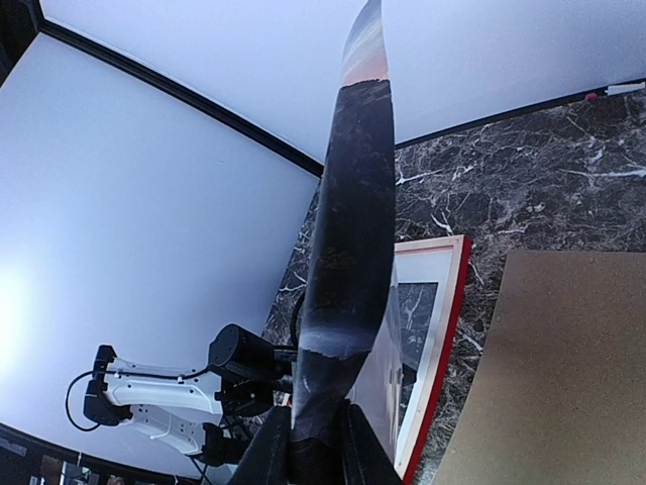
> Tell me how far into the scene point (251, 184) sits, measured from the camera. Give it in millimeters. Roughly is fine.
931
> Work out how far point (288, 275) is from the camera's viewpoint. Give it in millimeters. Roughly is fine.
896
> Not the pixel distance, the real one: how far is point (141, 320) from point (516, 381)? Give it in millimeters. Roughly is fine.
799
